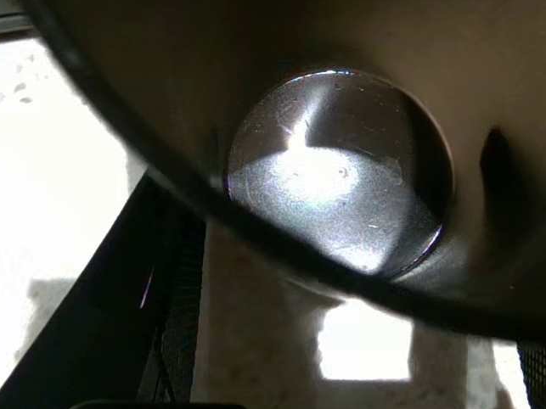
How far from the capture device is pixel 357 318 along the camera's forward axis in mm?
133

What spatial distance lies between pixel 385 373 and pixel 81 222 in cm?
8.2

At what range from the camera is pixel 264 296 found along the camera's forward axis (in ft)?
0.440

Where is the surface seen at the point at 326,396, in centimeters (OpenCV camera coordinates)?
(1.3, 4.4, 12.8)

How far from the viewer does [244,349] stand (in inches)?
5.15

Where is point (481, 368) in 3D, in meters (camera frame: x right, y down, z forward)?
(0.050, 0.039, 0.130)

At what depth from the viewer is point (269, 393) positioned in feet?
0.422

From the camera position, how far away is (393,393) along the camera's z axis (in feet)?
0.422

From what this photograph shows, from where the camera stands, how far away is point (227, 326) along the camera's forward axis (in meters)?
0.132

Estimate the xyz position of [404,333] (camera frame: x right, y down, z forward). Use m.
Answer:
(0.032, 0.031, 0.132)

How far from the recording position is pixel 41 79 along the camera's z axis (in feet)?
0.483

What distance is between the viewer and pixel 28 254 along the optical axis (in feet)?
0.446

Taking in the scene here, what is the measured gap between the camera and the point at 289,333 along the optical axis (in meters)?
0.132
